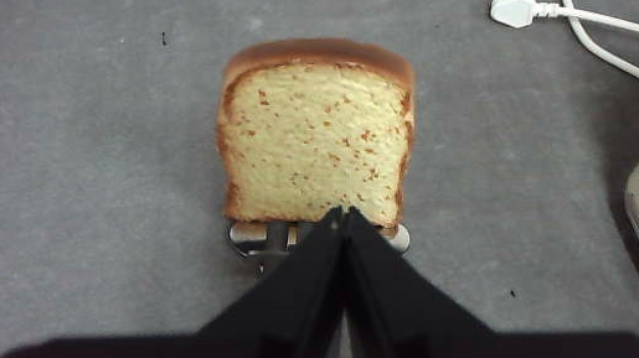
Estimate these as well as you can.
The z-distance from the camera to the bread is 295 mm.
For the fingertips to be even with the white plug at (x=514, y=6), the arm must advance 383 mm.
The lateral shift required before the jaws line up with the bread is 14 mm left.
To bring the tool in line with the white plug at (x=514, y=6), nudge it right.
